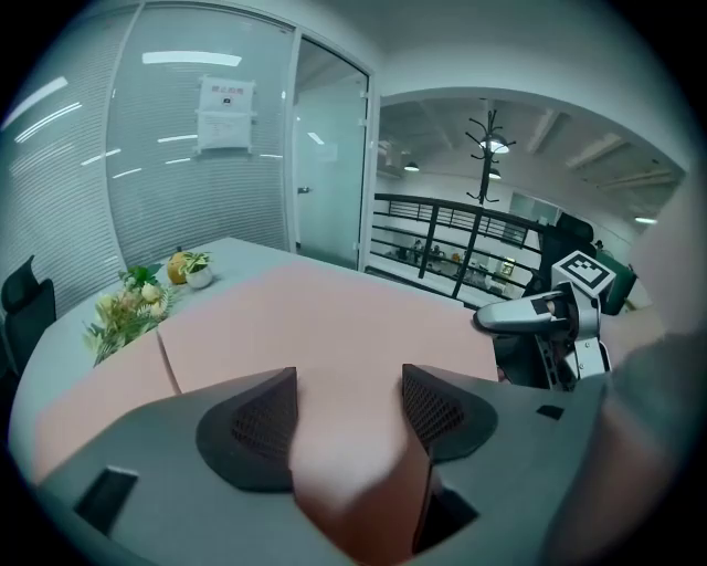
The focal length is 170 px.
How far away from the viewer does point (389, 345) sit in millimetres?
137

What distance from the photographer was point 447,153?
10.725ft

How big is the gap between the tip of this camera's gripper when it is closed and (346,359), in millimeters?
18

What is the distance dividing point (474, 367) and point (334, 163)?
2.136 metres

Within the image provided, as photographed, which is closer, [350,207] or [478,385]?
[478,385]

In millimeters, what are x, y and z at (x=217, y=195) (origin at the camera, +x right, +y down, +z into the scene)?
(-794, -539, 760)

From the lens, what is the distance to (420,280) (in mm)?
1845

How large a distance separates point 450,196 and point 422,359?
519.8 centimetres

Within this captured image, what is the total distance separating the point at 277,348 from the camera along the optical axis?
12.8 cm

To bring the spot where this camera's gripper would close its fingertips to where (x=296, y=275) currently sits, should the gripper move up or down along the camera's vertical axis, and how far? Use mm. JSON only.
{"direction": "up", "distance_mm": 68}

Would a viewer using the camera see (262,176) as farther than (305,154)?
No

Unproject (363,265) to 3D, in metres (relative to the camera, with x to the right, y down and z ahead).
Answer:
(0.164, -0.260, 2.137)

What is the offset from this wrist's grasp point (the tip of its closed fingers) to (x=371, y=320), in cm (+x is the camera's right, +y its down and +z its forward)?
(1.2, -2.0, 5.3)

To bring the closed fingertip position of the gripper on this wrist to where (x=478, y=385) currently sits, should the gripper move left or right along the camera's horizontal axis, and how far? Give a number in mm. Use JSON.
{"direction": "right", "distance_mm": 44}

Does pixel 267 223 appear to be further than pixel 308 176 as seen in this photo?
No

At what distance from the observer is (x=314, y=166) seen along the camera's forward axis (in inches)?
68.61

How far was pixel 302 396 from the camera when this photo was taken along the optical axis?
0.315 feet

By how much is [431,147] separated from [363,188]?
11.858ft

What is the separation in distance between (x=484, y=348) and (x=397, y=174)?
512.5 cm

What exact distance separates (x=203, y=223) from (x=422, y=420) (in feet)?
4.012

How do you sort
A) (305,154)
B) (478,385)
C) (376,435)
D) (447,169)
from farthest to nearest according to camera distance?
1. (447,169)
2. (305,154)
3. (376,435)
4. (478,385)

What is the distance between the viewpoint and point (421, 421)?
0.067 meters

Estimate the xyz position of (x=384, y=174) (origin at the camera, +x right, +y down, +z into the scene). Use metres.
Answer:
(0.965, -3.209, 4.216)

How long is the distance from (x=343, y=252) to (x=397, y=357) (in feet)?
6.792

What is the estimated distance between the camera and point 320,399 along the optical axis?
0.095 m

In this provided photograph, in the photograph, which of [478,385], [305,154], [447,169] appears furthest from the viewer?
[447,169]

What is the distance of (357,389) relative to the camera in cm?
10.2
